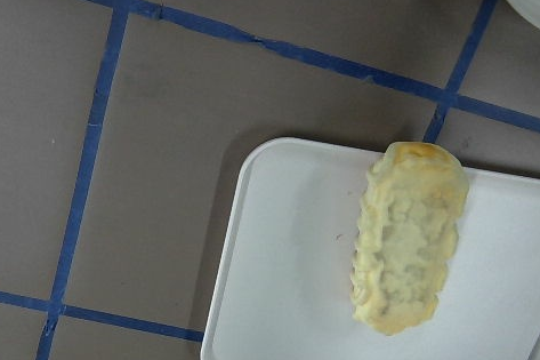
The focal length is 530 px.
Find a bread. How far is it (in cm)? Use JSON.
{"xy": [412, 202], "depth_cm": 35.0}
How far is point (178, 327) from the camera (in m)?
0.43
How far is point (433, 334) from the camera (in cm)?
44.8
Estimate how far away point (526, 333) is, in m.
0.46
